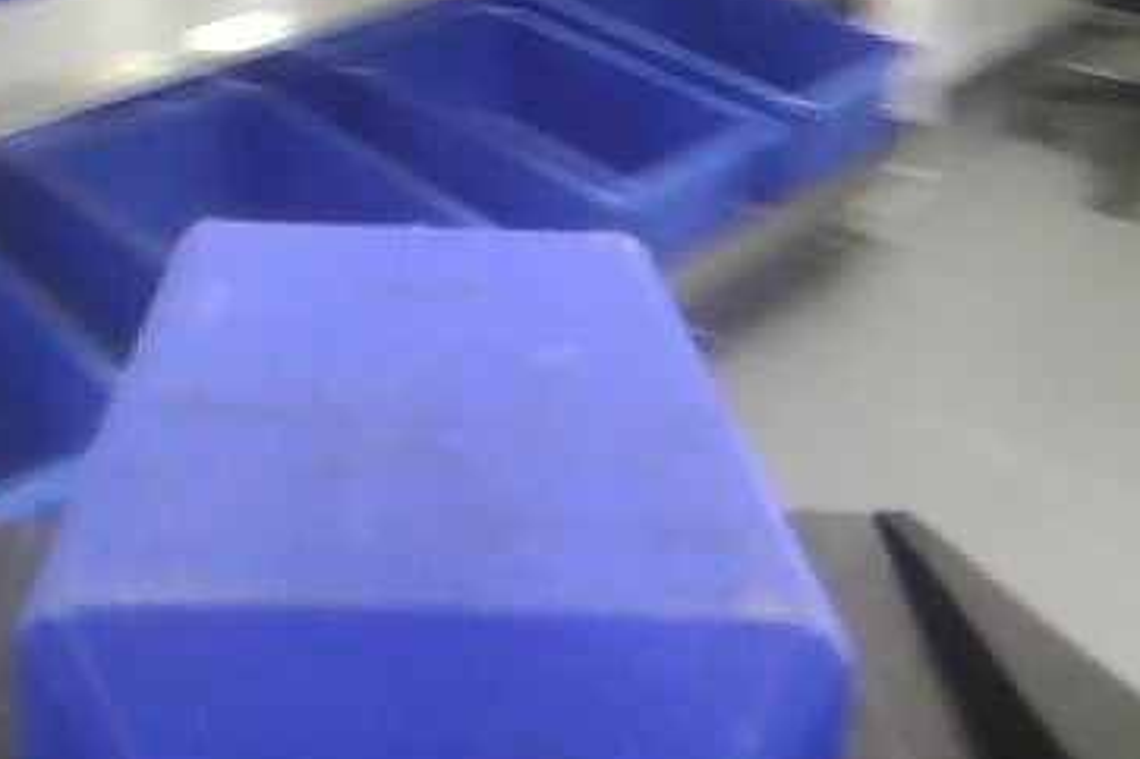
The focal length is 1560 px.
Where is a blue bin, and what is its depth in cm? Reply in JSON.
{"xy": [436, 647], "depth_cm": 7.5}
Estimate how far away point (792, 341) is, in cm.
226.2
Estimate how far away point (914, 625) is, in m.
0.10
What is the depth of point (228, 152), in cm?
196.7
